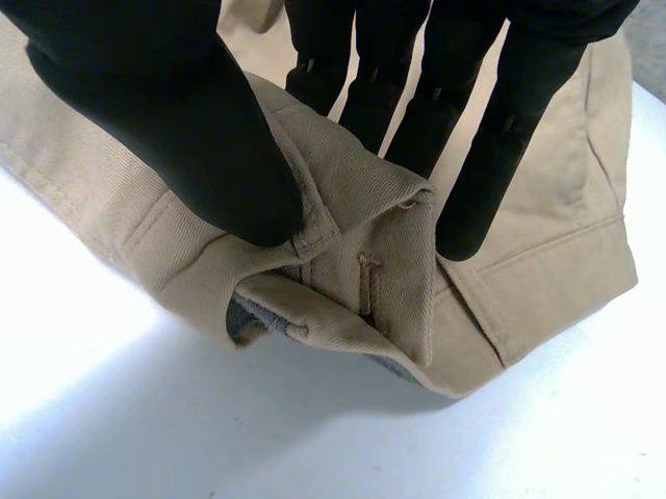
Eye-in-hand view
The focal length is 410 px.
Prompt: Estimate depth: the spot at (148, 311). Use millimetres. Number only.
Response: 136

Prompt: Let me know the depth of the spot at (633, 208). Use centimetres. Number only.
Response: 32.2

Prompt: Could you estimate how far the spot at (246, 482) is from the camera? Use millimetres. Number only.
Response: 117

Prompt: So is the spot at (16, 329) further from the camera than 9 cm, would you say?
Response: Yes

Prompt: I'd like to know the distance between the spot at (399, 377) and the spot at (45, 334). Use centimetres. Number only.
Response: 11.9

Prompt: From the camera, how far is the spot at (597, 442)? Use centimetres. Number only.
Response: 17.5

